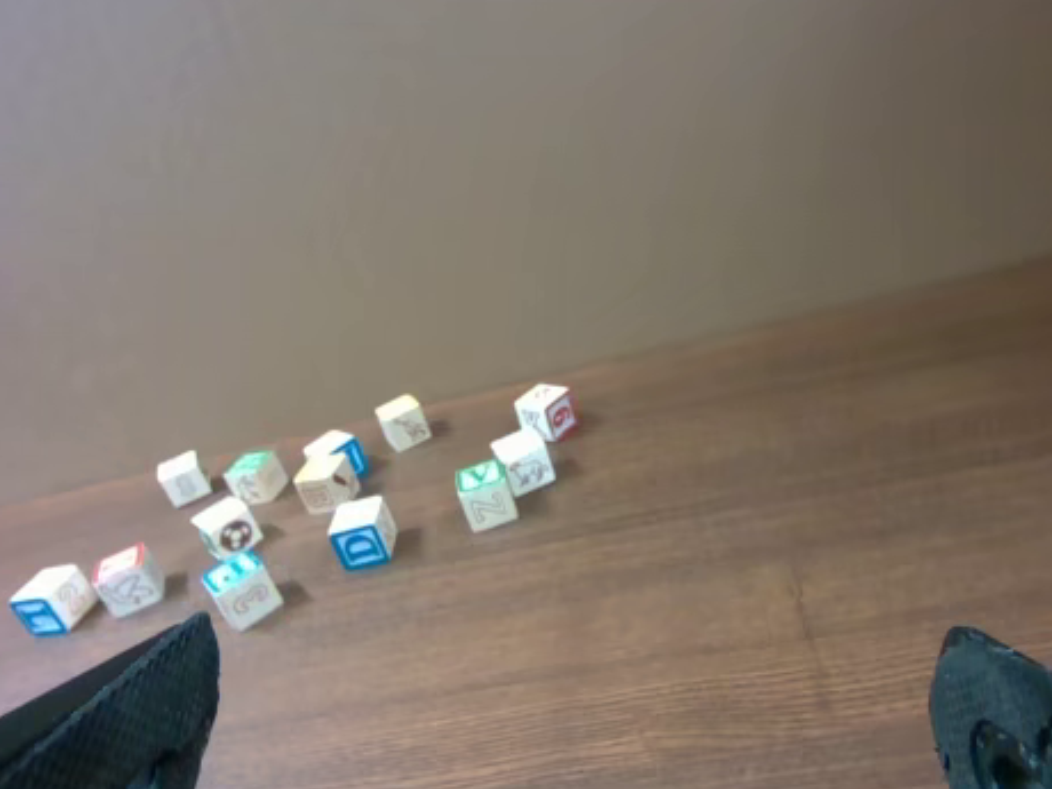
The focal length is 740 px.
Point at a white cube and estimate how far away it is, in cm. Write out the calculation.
Position in the image: (51, 600)
Edge pixels: (34, 576), (74, 624)
Size in pixels = √((74 - 34)² + (624 - 576)²) = 62 px
Real size ≈ 4.0 cm
Depth = focal length · real size / size in pixels = 740 · 4.0 / 62 = 47.7 cm
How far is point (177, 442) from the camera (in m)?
0.68
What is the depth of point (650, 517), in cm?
42.4
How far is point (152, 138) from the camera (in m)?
0.56
